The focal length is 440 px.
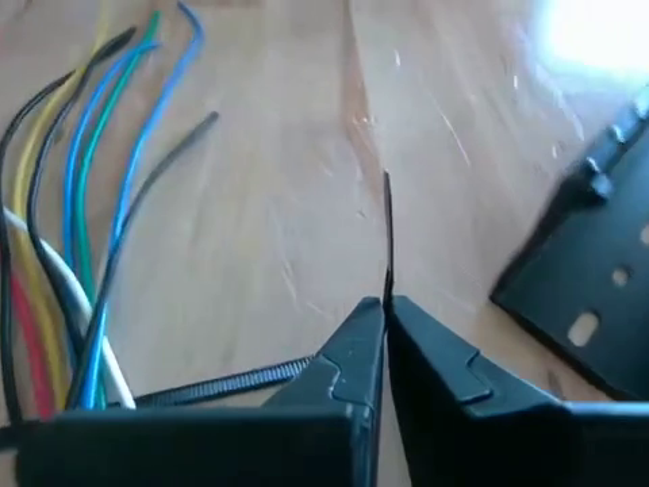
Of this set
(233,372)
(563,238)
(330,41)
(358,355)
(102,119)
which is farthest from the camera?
(330,41)

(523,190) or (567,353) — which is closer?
(567,353)

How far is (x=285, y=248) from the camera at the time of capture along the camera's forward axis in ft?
0.436

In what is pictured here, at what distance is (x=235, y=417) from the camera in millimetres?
34

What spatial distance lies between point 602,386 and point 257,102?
15.3 centimetres

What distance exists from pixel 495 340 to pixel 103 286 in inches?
4.25

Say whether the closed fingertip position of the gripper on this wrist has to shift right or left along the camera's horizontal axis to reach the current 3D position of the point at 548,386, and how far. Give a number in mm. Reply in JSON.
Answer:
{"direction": "right", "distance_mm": 40}

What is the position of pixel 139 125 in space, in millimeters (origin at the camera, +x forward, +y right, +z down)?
(170, -70, -45)

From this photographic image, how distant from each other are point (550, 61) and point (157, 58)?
184mm

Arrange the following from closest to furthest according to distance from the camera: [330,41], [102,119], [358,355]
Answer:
[358,355] < [102,119] < [330,41]

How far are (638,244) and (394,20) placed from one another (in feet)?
0.537

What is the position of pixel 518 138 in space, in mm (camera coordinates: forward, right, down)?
(167, 76, -41)

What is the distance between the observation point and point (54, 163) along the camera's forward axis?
156 mm

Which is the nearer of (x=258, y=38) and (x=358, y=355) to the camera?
(x=358, y=355)

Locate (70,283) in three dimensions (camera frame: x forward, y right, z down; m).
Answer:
(0.124, -0.070, 0.011)

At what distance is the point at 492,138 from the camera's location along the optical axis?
0.167 meters

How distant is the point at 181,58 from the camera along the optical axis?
7.86 inches

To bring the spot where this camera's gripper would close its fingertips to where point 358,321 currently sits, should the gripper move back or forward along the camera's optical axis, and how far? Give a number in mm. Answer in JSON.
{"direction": "back", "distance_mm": 21}

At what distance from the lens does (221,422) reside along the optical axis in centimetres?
3.4

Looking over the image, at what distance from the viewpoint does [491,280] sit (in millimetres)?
126

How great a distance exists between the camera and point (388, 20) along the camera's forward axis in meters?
0.227

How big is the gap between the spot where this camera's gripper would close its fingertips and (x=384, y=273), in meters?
0.022

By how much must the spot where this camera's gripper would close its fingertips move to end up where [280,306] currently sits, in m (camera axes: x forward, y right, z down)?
(0.012, -0.028, -0.002)

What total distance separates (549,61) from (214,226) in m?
0.177

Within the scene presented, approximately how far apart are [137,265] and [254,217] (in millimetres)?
37

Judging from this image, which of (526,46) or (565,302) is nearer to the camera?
(565,302)

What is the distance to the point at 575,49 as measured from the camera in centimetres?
21.2
